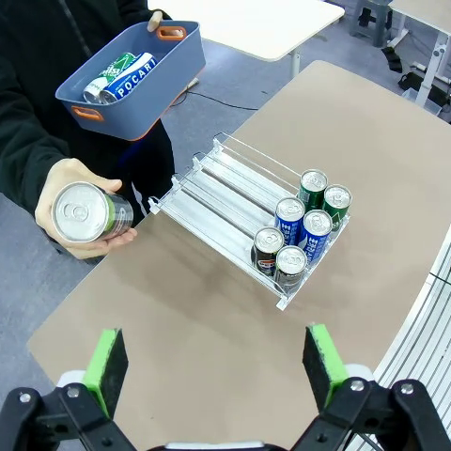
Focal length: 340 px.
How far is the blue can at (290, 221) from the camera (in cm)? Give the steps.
True size ≈ 4.6 cm
Opposite edges: (275, 218), (301, 223)
Size in pixels = √((301 - 275)² + (223 - 218)²) = 26 px
Distance = focal length · true size / size in pixels = 340 · 4.6 / 26 = 60.2 cm
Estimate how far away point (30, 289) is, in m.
1.692
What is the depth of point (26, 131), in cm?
45.9
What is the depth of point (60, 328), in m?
0.664
